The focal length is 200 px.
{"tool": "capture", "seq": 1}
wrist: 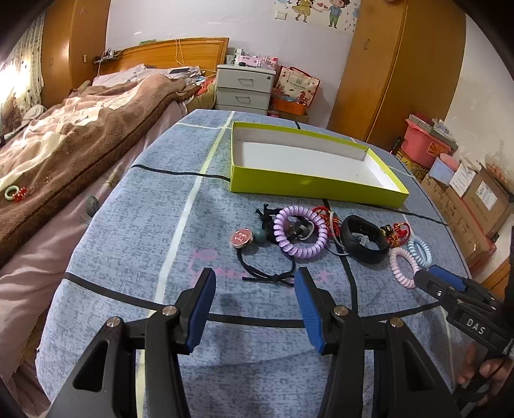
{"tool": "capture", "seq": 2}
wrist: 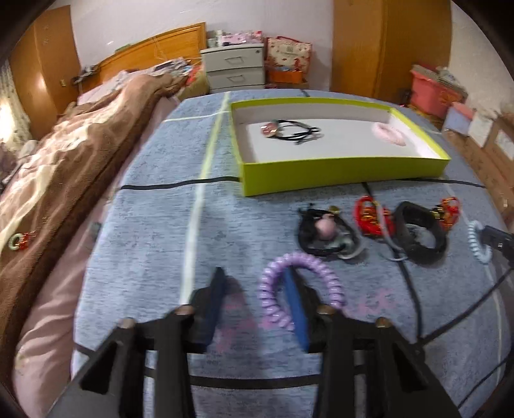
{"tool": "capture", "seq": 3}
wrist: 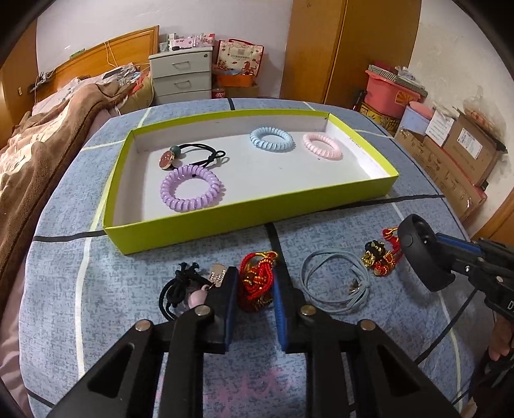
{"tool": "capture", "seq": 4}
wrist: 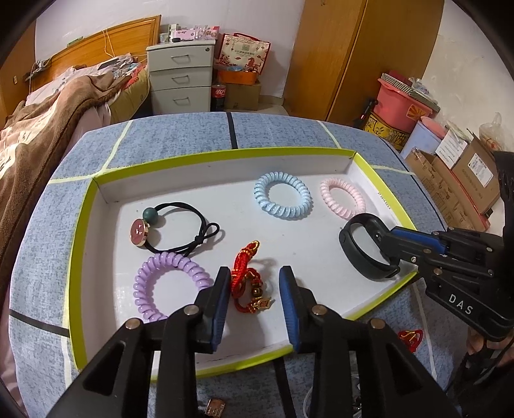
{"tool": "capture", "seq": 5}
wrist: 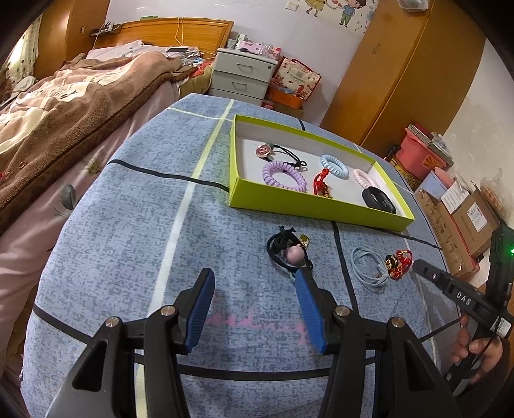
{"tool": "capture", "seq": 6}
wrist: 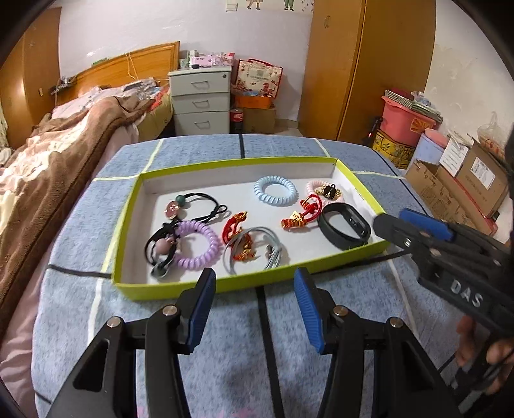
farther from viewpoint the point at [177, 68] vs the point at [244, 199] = the point at [177, 68]
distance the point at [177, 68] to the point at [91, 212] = 1551 mm
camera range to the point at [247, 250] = 180 mm
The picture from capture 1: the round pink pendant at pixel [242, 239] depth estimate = 170 mm
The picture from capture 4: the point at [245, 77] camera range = 1144 mm
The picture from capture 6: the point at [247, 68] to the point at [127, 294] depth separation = 1043 mm
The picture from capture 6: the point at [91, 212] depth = 202 mm
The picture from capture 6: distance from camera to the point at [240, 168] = 246 mm
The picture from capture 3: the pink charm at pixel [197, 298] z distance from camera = 104 mm
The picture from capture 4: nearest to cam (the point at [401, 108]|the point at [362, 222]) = the point at [362, 222]
